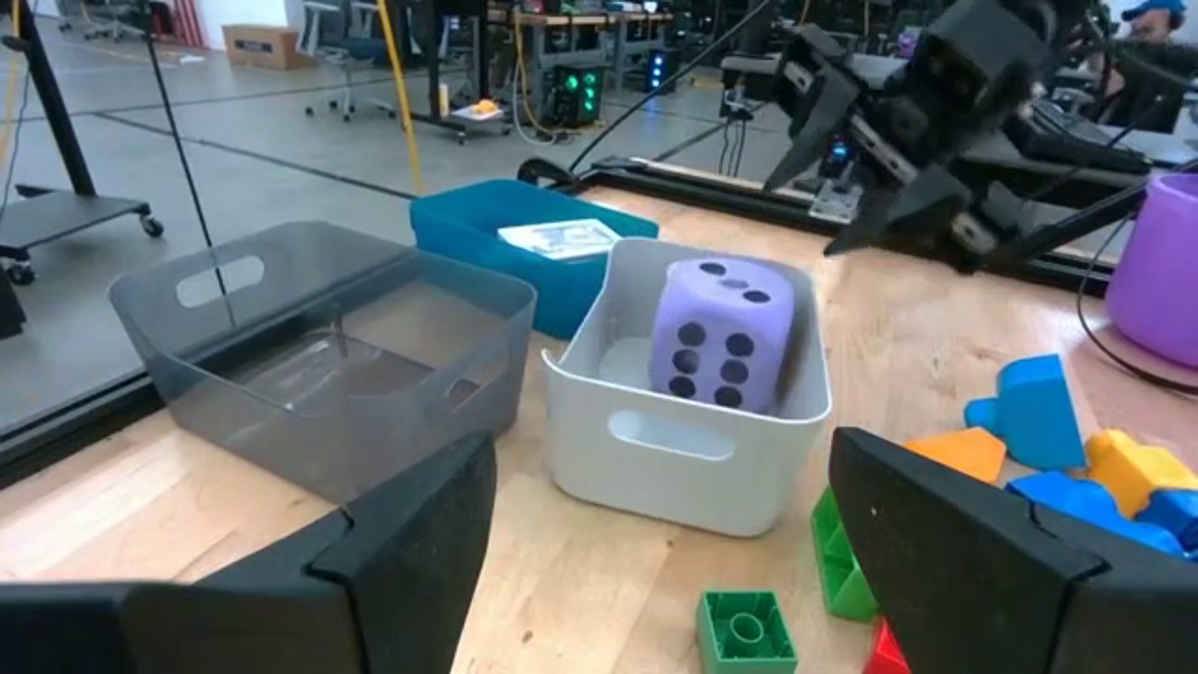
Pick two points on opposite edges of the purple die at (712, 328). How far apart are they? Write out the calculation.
Real size ~ 8.0 cm
Edges: (655, 317), (787, 344)
Size in the image = sqrt((787 - 655)**2 + (344 - 317)**2) = 135 px
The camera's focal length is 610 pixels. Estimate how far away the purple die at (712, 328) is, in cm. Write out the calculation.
Distance from the camera = focal length * real size / size in the image = 610 * 8.0 / 135 = 36.1 cm
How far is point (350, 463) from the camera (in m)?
0.287
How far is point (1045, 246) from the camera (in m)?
0.654
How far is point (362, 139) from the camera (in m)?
4.058
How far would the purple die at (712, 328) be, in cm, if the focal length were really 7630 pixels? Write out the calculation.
Distance from the camera = focal length * real size / size in the image = 7630 * 8.0 / 135 = 452.1 cm
